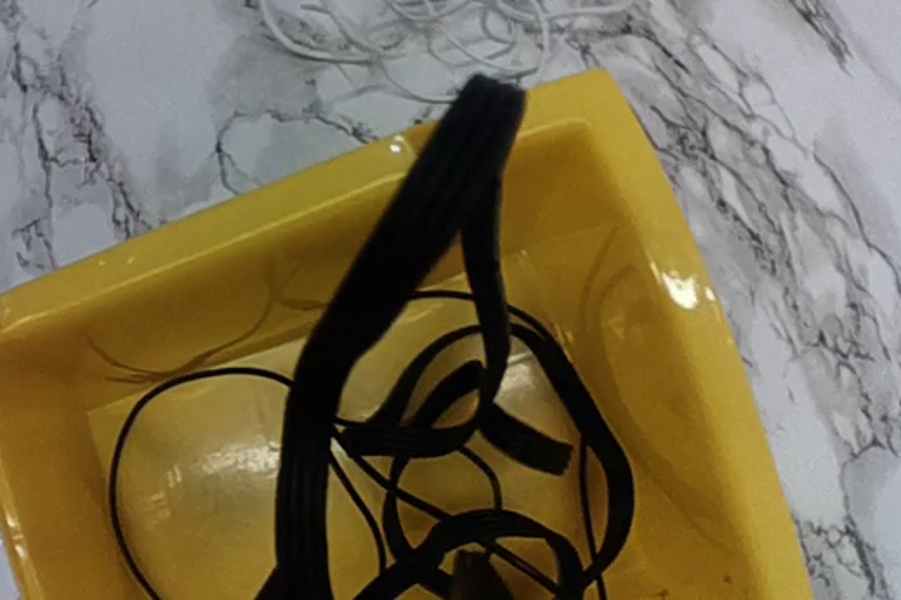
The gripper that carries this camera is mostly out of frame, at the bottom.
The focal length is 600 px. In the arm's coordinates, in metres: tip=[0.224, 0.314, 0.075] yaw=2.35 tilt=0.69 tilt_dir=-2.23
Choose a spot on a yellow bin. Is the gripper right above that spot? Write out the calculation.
Yellow bin: at (49, 363)
Going straight down, the gripper lands at: (406, 522)
Gap right in the image ≈ -0.074 m
Gap up in the image ≈ 0.039 m
Image right, in the arm's axes = (cos(yaw), sin(yaw)) = (cos(2.35), sin(2.35)) = (-0.703, 0.711)
Image up, in the arm's axes = (-sin(yaw), cos(yaw)) = (-0.711, -0.703)
Move = gap right × image right + gap up × image up = -0.074 × (-0.703, 0.711) + 0.039 × (-0.711, -0.703) = (0.024, -0.080) m
New position = tip + move = (0.224, 0.314) + (0.024, -0.080) = (0.248, 0.234) m
Length of the move = √(0.024² + (-0.080)²) = 0.084 m
Lined up (within 0.02 m)? 0.084 ≥ 0.02, so no
